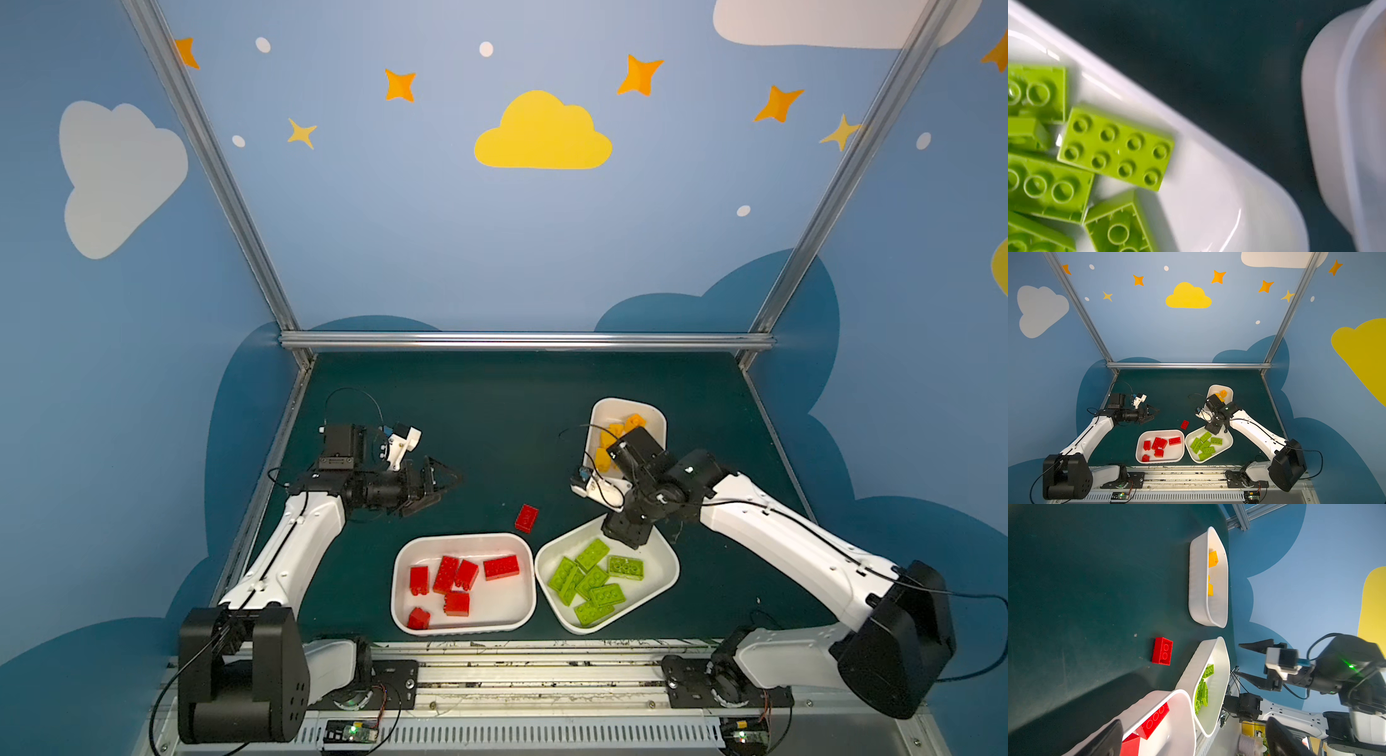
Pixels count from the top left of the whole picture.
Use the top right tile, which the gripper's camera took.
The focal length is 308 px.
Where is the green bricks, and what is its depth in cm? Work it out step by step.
Location: (1115, 148)
Edges: (1063, 131), (1167, 165)
Apparent size = sqrt((1167 - 1063)**2 + (165 - 131)**2) = 109 px
Physical size ~ 6.3 cm
Distance = focal length * physical size / apparent size = 308 * 6.3 / 109 = 17.8 cm
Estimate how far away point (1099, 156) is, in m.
0.178
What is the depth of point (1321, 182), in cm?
21.1
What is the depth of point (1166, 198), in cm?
21.0
